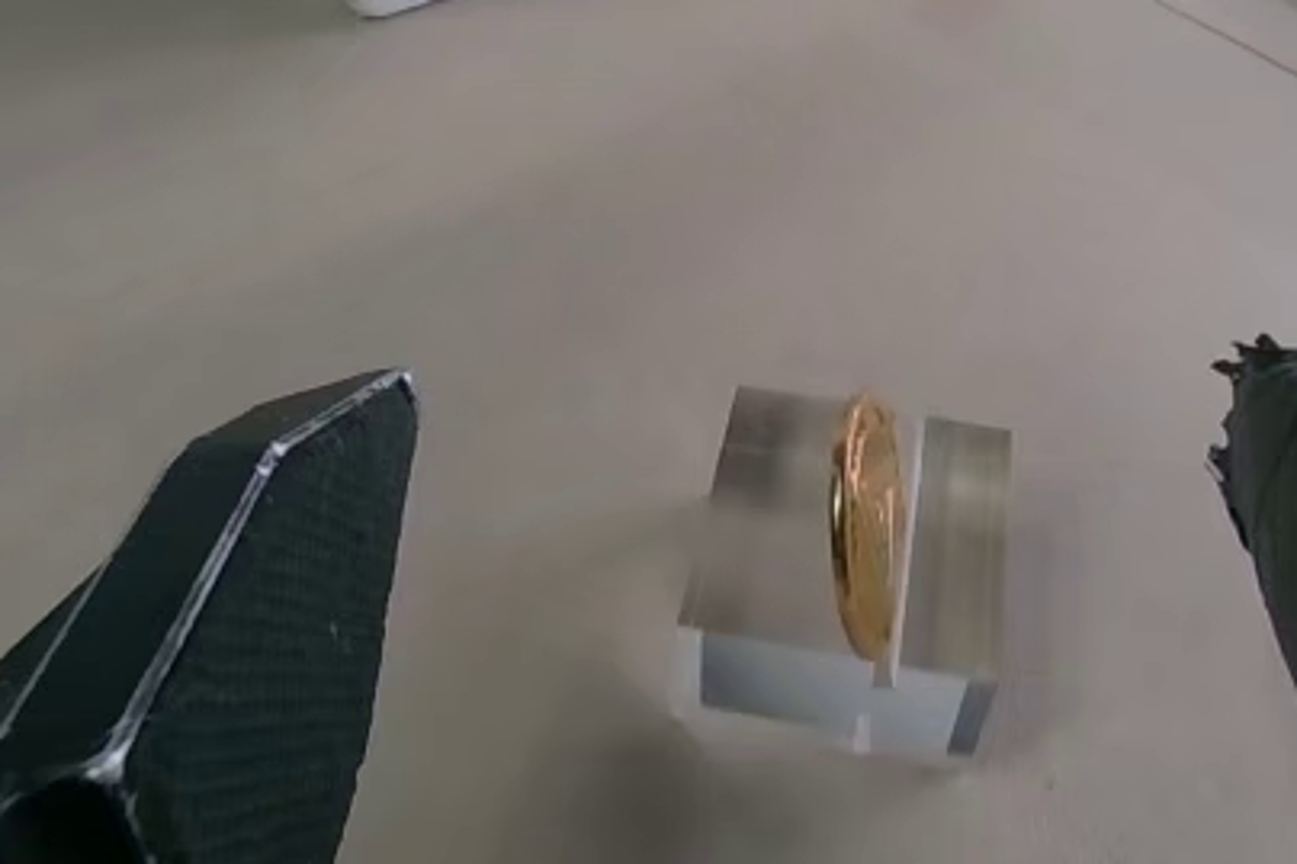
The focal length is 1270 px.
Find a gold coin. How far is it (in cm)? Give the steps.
Pixel: (861, 464)
Opposite edges: (866, 396), (866, 656)
Size in the image = 656 - 396 = 260 px
Real size ≈ 2.8 cm
Distance = focal length · real size / size in the image = 1270 · 2.8 / 260 = 13.7 cm
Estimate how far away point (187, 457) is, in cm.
7.7
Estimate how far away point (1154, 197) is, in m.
0.20
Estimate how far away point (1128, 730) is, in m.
0.14
